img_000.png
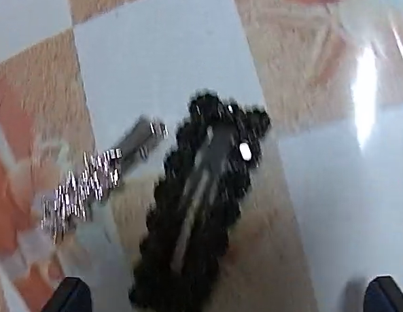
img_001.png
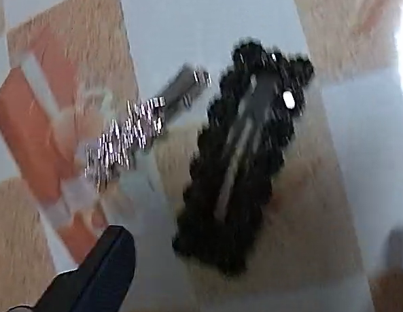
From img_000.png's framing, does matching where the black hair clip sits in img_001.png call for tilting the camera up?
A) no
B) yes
A
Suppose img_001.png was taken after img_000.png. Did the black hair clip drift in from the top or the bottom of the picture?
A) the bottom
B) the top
A
